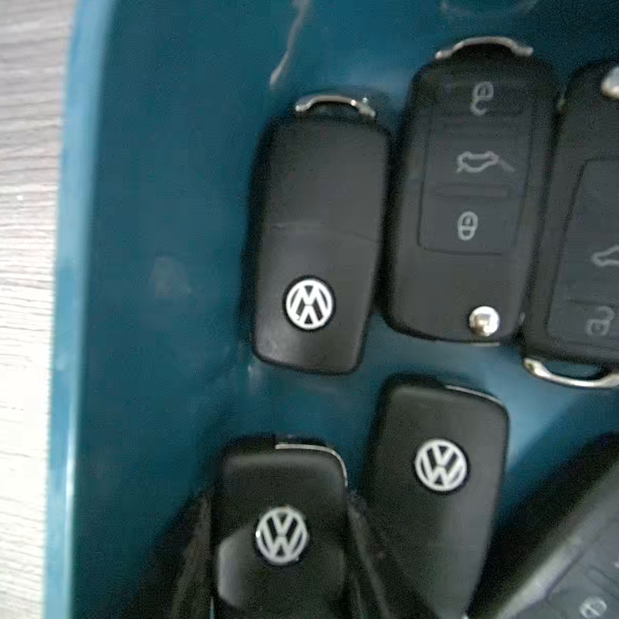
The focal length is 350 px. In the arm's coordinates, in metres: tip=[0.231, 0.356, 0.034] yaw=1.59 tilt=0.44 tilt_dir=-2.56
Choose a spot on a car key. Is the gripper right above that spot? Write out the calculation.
Car key: at (279, 483)
Spot straight below the gripper: (291, 509)
Gap right in the image ≈ 0.000 m
Gap up in the image ≈ 0.016 m
Image right, in the arm's axes = (cos(yaw), sin(yaw)) = (cos(1.59), sin(1.59)) = (-0.019, 1.000)
Image up, in the arm's axes = (-sin(yaw), cos(yaw)) = (-1.000, -0.019)
Move = gap right · image right + gap up · image up = 0.000 · (-0.019, 1.000) + 0.016 · (-1.000, -0.019) = (-0.016, 0.000) m
Goal = tip + move = (0.231, 0.356) + (-0.016, 0.000) = (0.215, 0.356) m
Length of the move = √((-0.016)² + 0.000²) = 0.016 m
Lined up (within 0.02 m)? 0.016 < 0.02, so yes
